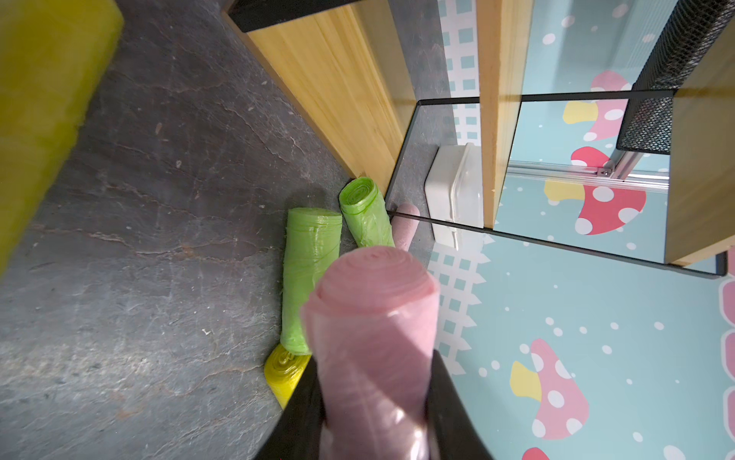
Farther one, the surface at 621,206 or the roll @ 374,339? surface at 621,206
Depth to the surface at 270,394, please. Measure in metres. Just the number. 0.274
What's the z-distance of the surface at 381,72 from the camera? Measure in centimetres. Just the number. 34.3
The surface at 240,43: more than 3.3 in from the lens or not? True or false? True.
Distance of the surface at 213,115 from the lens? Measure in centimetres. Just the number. 18.1
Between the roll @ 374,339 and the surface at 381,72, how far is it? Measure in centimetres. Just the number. 35.2
